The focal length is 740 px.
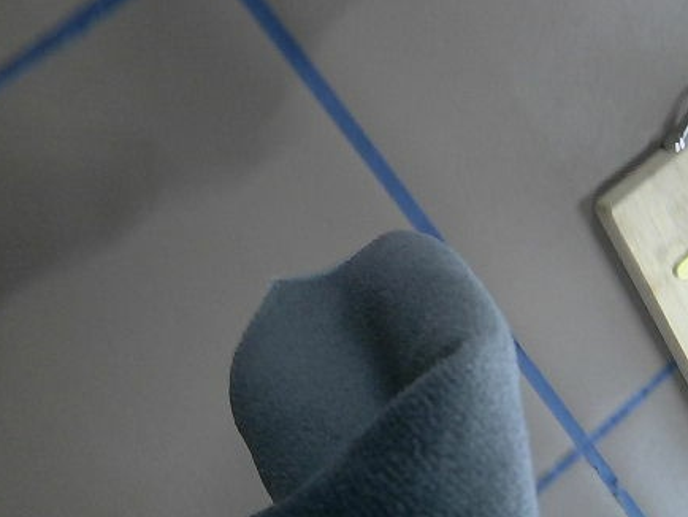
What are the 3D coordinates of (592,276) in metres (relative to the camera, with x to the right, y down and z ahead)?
(0.158, 0.012, 0.461)

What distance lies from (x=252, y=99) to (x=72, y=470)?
0.217 metres

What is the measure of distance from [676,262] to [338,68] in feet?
0.811

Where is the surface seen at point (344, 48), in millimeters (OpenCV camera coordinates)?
(0, -108, 378)

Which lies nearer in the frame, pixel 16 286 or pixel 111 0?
pixel 111 0

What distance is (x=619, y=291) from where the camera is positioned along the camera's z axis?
1.541 feet

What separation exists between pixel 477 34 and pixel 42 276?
25.7 cm

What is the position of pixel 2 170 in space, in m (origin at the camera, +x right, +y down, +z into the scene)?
(-0.158, -0.041, 0.351)

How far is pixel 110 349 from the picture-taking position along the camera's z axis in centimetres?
38.8

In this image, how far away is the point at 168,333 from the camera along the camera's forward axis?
1.294 ft

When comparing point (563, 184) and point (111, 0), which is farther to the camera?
point (563, 184)

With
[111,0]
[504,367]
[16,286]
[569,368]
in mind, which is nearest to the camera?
[504,367]

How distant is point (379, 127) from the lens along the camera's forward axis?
0.395 m

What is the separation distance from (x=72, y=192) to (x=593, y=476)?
384mm

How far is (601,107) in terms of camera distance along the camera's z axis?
429 millimetres

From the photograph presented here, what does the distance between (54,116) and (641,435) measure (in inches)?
16.68

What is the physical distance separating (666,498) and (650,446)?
5.2 cm

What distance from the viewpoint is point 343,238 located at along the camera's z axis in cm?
40.7

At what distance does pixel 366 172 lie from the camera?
0.400 meters

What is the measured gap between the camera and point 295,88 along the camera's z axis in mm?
377

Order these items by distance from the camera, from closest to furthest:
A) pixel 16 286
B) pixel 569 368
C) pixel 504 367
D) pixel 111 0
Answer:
pixel 504 367 < pixel 111 0 < pixel 16 286 < pixel 569 368

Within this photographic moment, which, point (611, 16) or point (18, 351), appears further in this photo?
point (611, 16)

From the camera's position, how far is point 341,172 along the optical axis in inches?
15.60
